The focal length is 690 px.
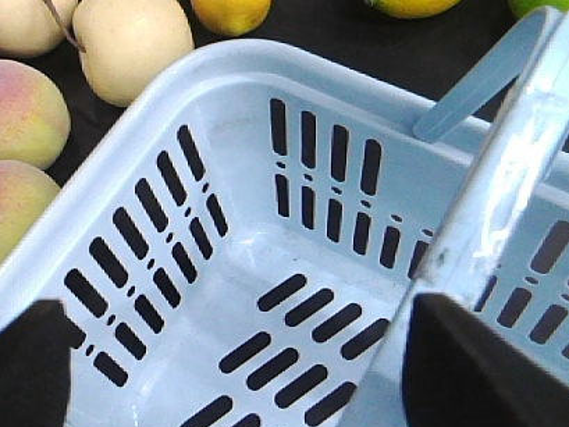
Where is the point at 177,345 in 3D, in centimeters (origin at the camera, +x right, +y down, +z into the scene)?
(-6.2, 7.7, 40.1)

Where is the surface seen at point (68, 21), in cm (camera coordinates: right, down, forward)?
(-15.1, -13.5, 46.9)

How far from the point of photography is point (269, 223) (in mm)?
420

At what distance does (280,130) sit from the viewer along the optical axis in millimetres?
337

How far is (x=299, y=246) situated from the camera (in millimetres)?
424

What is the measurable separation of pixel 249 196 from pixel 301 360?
9.7 cm

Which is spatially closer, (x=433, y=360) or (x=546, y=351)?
(x=433, y=360)

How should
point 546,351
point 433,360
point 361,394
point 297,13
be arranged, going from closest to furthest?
point 433,360, point 361,394, point 546,351, point 297,13

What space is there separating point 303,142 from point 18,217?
16.9 centimetres

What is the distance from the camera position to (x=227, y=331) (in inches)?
15.94

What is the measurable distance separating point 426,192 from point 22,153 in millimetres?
250

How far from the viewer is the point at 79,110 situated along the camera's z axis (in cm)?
48.1

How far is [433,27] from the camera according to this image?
0.498 m

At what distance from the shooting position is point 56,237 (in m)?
0.275

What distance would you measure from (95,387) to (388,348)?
0.811ft

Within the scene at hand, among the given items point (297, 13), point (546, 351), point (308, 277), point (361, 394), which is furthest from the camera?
point (297, 13)

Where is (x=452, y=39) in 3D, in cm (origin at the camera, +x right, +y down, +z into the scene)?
(11.9, -12.4, 49.1)

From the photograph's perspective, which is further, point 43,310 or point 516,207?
point 516,207

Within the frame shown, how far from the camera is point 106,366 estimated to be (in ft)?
1.216

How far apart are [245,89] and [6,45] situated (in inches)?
9.53

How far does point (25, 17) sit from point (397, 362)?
0.408m

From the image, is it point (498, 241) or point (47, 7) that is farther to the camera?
point (47, 7)

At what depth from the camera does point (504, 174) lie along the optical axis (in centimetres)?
15.3
